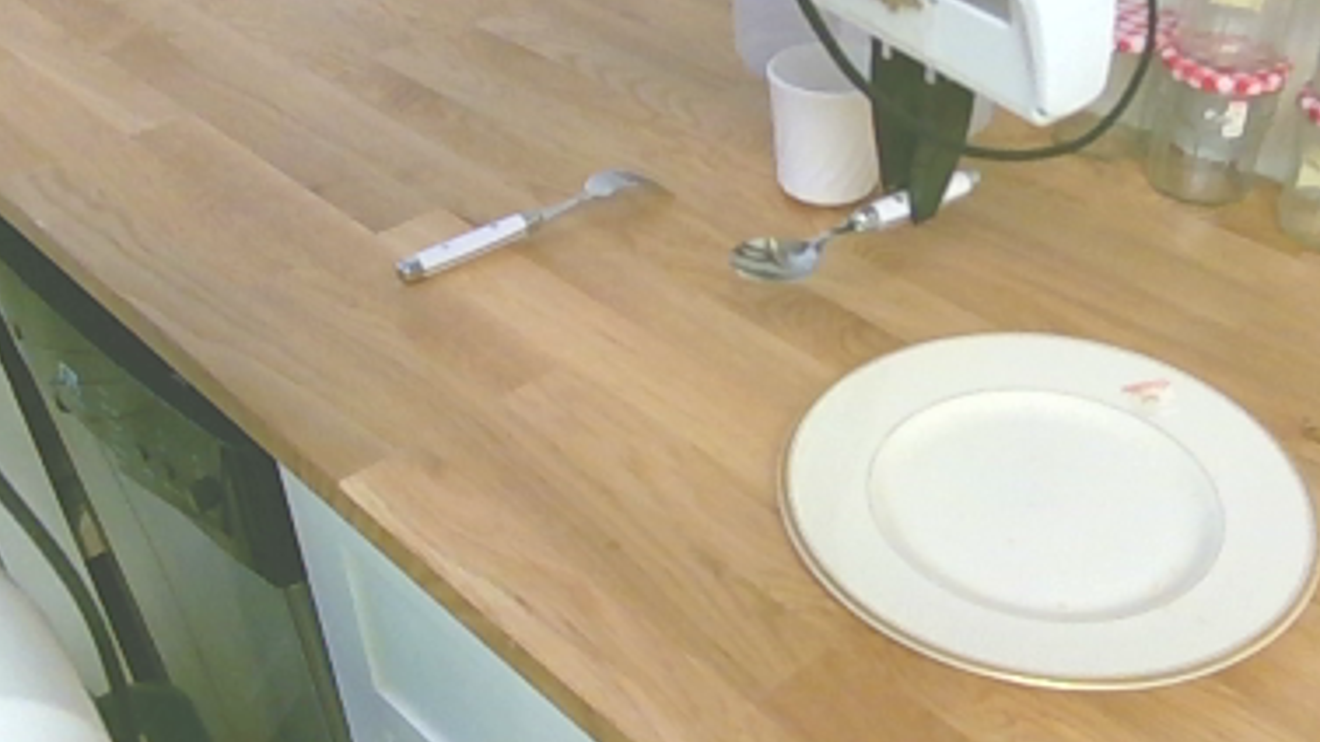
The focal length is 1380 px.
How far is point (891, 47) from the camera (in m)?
0.68
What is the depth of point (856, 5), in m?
0.68
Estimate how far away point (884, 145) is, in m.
0.72
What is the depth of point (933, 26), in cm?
63.7
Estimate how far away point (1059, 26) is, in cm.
57.9
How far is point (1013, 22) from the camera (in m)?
0.59
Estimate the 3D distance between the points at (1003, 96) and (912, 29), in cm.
6.3
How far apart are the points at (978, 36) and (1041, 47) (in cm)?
4.2
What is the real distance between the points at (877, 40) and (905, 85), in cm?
2.6
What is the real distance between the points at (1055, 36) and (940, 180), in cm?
14.2
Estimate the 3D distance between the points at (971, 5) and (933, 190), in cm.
12.3
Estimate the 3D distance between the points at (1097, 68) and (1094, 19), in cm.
2.4
